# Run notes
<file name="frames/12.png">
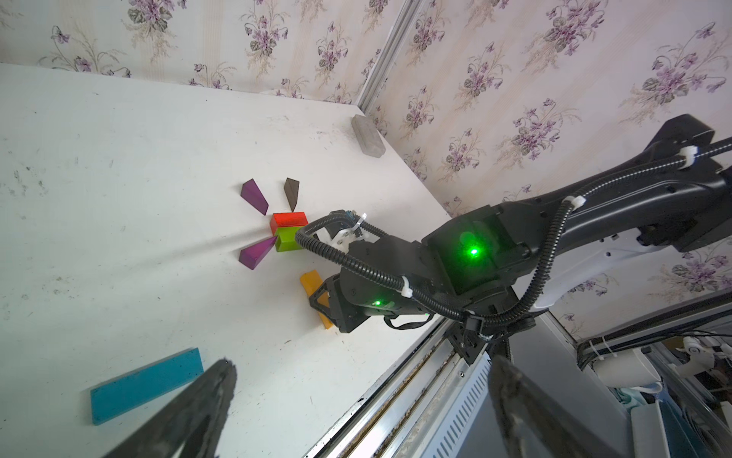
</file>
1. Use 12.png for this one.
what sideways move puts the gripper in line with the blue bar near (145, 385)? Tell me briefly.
Approximately 22.4 centimeters left.
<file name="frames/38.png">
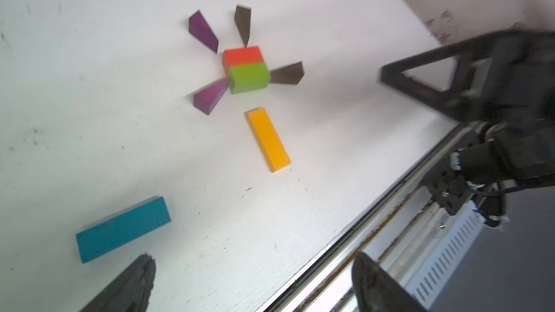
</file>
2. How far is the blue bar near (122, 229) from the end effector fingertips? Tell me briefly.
It's 21.1 centimeters.
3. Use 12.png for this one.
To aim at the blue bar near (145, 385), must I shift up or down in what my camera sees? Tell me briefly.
Camera frame says down.
